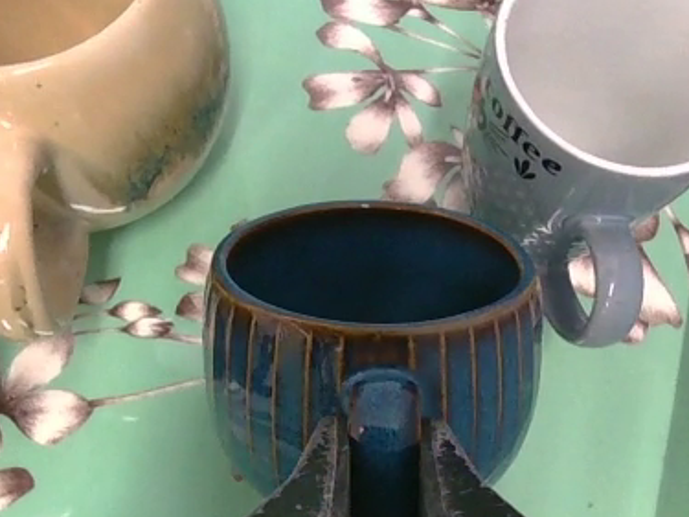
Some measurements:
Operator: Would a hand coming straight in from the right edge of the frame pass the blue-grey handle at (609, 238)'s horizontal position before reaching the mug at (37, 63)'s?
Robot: yes
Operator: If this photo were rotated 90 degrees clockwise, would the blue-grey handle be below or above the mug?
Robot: below
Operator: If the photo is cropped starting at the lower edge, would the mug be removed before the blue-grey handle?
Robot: no
